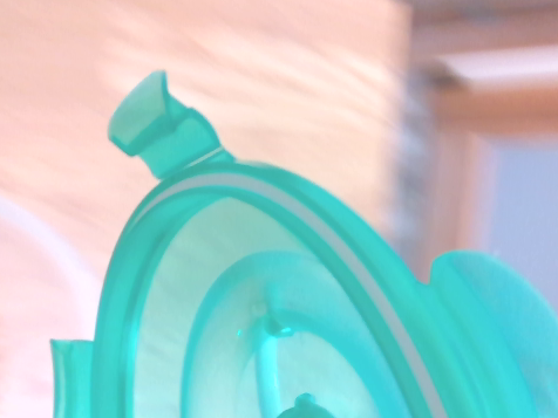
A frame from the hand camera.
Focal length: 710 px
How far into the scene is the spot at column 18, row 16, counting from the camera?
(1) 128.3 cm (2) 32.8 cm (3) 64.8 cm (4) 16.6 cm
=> 2
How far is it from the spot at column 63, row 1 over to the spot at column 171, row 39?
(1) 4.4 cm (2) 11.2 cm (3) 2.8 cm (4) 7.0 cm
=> 4
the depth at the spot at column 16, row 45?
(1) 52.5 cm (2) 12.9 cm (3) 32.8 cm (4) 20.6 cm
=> 3
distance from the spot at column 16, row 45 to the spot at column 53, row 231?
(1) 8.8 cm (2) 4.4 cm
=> 1
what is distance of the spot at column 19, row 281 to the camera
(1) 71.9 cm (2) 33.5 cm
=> 2
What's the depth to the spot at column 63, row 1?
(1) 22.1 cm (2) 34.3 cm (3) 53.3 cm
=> 2
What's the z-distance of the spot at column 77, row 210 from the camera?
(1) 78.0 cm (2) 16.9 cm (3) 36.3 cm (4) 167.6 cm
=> 3
